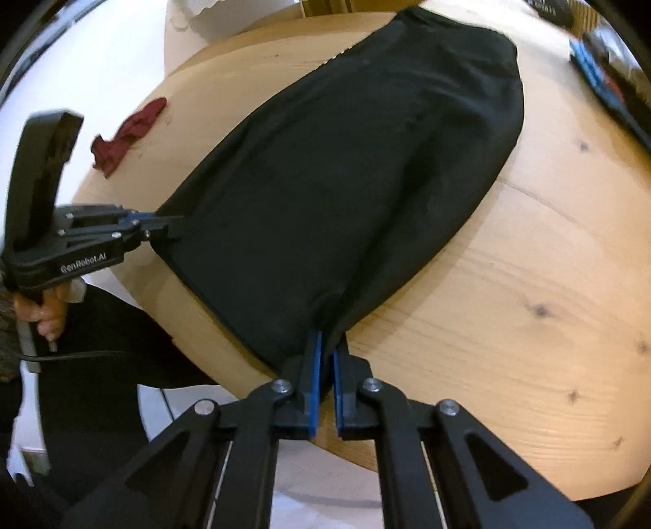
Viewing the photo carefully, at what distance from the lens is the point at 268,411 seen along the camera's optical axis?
6.4 cm

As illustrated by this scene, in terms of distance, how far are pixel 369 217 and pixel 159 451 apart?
0.424 ft

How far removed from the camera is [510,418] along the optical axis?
2.93 inches

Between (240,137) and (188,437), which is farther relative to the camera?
(240,137)

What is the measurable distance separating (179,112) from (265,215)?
0.275m

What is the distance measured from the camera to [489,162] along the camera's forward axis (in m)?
0.106

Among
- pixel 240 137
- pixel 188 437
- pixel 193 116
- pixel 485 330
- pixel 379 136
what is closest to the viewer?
pixel 188 437

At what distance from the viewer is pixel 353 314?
0.345ft

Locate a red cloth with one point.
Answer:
(126, 136)

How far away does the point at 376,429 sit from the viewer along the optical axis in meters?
0.063

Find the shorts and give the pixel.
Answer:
[346, 171]

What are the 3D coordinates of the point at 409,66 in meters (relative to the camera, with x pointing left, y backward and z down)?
(-0.069, -0.143, -0.167)

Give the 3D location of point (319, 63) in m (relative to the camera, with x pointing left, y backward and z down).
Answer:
(0.007, -0.201, -0.224)

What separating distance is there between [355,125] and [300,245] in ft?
0.278

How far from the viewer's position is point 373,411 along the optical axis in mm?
68

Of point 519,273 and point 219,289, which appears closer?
point 519,273

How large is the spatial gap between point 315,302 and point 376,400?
0.195 feet

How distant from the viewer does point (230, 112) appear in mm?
203

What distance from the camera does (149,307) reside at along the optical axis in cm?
15.0
